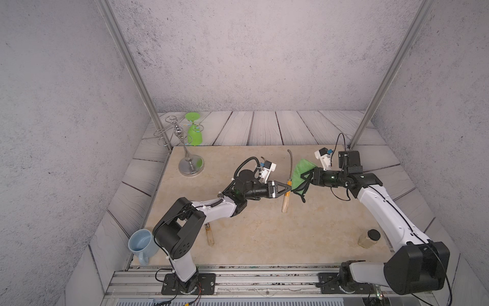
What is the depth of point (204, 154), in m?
1.208
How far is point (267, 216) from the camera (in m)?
0.932
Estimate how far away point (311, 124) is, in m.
1.152
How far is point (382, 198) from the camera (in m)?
0.512
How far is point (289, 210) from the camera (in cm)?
95.4
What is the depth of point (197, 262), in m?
0.803
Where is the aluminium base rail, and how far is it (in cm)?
(287, 281), 75.9 cm
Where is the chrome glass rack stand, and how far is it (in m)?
(192, 165), 1.135 m
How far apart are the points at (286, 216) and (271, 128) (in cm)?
52.8
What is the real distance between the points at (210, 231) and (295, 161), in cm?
49.4
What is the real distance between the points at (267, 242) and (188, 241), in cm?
46.8
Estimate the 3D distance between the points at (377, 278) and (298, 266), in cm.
34.6
